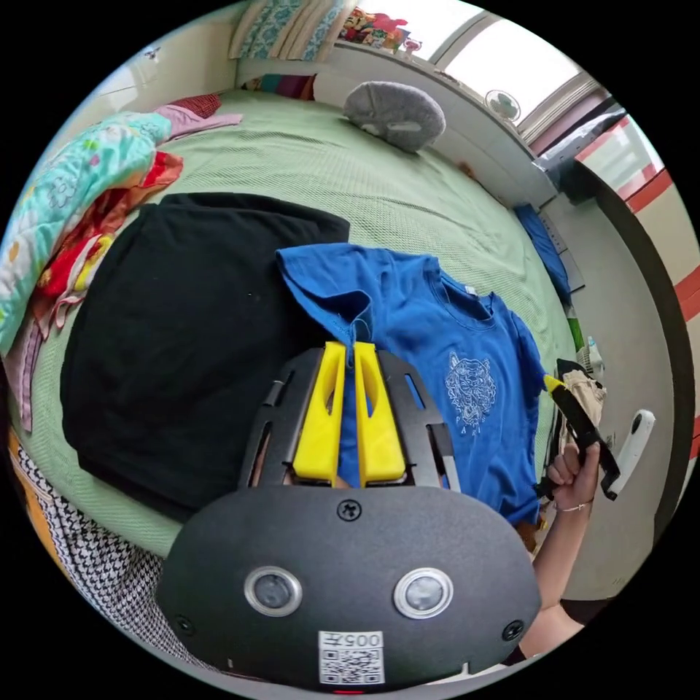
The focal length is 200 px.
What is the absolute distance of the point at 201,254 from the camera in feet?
0.600

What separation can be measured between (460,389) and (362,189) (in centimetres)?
47.0

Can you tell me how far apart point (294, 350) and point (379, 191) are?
460 mm

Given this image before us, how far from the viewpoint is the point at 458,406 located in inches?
12.35

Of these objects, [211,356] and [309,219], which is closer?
[211,356]

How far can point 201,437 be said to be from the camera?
0.500 feet

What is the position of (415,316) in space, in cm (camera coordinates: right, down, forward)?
(9.6, -6.0, 30.0)

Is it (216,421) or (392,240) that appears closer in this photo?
(216,421)

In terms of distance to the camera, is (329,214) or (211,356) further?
(329,214)

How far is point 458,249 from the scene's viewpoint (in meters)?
0.447

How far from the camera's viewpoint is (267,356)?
19.3cm

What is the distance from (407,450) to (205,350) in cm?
19.2

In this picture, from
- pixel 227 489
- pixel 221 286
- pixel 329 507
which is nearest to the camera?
pixel 329 507

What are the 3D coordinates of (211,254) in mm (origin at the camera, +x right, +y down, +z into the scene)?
(-164, -119, 188)

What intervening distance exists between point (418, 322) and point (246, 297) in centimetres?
23.8

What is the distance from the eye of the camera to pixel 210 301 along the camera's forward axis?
0.178m

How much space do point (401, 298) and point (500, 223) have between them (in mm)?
997

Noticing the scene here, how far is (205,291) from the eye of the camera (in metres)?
0.177

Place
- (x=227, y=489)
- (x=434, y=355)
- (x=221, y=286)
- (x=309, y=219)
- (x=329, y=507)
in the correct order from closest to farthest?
(x=329, y=507)
(x=227, y=489)
(x=221, y=286)
(x=309, y=219)
(x=434, y=355)

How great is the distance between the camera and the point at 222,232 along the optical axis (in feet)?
0.650

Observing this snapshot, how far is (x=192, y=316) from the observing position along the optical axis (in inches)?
6.57

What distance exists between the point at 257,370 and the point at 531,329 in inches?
28.60

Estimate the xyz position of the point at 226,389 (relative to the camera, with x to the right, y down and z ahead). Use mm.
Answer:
(-119, 32, 170)
